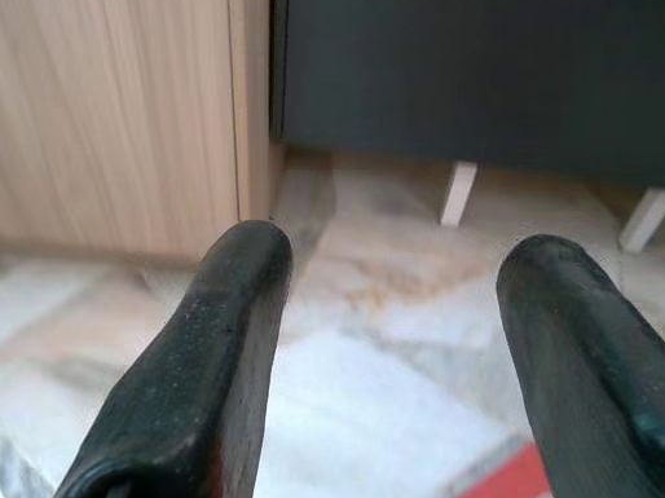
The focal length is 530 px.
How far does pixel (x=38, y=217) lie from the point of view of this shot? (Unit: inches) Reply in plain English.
The distance between the lens and pixel (x=38, y=217) is 31.6 in.
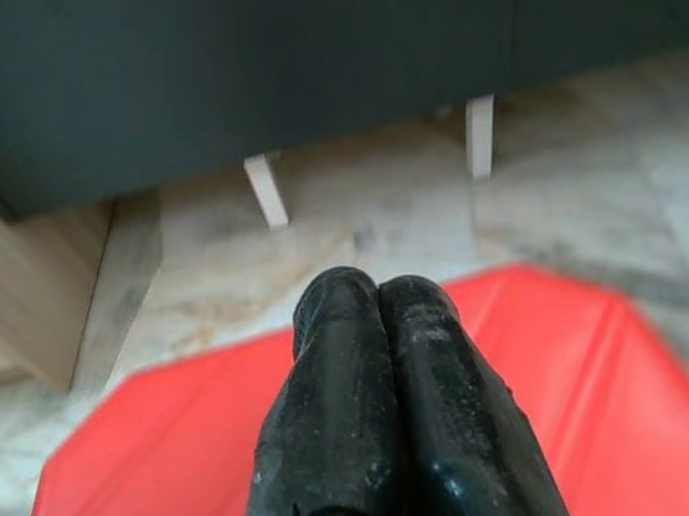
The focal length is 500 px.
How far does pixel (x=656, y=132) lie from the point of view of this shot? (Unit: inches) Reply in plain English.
The distance between the lens and pixel (x=656, y=132) is 36.8 in.
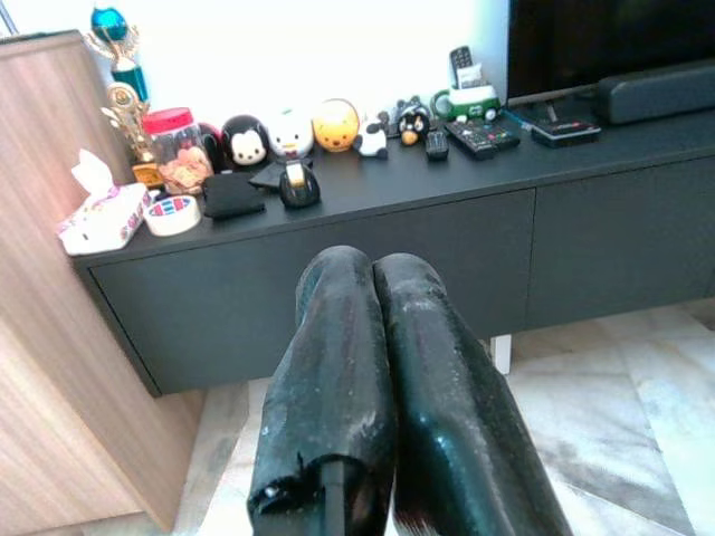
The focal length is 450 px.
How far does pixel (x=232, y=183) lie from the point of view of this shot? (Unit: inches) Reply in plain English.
The distance between the lens and pixel (x=232, y=183) is 33.8 in.
